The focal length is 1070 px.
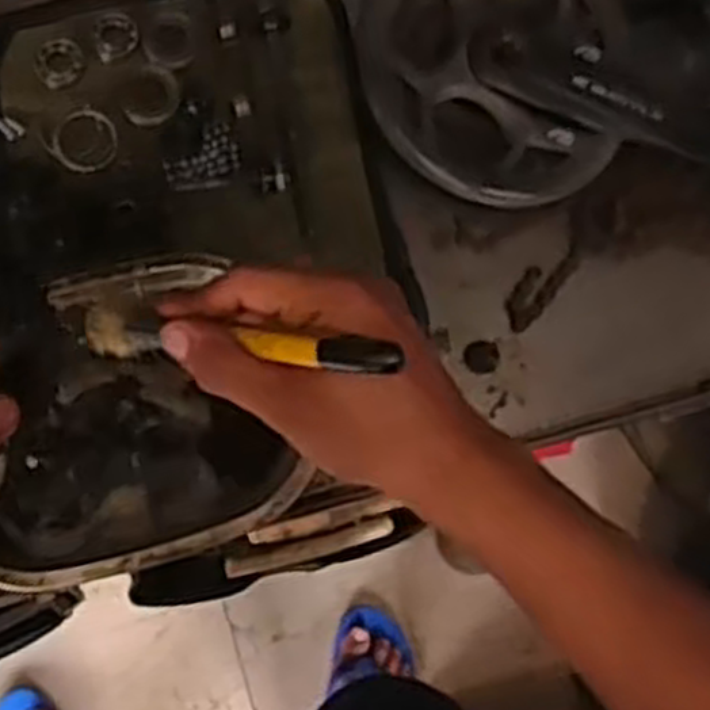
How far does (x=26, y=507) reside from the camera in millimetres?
552

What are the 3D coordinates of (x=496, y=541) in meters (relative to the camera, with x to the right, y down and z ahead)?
(0.052, 0.070, 0.445)

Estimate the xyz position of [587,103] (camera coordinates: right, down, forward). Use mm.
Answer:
(136, -152, 658)

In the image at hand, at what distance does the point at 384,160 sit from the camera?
2.150 ft

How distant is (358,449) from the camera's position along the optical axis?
44.9 cm

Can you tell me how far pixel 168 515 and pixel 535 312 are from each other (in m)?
0.24

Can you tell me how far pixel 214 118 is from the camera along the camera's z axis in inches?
24.94

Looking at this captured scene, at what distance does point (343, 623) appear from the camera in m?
1.41

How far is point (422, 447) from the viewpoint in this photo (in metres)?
0.44

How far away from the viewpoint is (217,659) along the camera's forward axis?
4.499ft

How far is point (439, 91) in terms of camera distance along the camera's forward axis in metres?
0.64

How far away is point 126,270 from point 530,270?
24.2cm

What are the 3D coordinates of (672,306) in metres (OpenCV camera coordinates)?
(0.180, -0.031, 0.667)

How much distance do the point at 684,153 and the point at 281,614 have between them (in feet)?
3.00

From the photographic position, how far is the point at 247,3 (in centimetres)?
64.3

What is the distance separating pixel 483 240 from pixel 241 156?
0.15 m

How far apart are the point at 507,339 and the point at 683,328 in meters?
0.10

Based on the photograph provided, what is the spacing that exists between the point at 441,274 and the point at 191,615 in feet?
2.76
